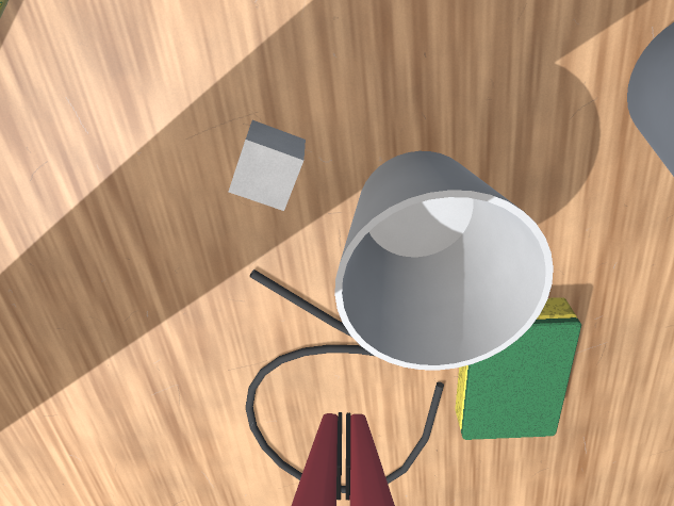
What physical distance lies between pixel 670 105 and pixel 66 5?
25.9 cm

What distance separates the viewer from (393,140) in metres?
0.284

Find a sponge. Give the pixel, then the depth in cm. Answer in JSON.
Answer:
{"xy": [521, 380], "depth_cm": 33.5}

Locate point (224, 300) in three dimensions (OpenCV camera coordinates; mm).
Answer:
(-67, 28, 333)

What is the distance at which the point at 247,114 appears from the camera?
0.275 m

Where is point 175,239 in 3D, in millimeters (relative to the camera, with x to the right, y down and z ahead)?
(-89, -8, 311)

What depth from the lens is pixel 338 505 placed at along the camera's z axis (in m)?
0.436

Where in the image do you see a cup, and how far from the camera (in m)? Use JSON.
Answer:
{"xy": [439, 265], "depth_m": 0.307}

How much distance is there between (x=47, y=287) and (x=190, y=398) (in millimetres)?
115

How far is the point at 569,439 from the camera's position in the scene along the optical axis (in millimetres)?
402

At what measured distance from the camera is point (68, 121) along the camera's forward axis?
27.6cm

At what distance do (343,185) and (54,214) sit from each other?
0.155 metres

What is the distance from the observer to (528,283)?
9.85 inches

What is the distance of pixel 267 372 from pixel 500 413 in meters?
0.148

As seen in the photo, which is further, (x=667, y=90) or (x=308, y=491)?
(x=667, y=90)

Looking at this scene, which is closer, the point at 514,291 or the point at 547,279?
the point at 547,279

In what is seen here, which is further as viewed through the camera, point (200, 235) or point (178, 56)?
point (200, 235)

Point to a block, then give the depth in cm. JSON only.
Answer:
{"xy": [268, 165], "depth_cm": 26.0}

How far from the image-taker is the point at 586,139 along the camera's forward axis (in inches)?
11.23

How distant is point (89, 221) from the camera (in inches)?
11.97
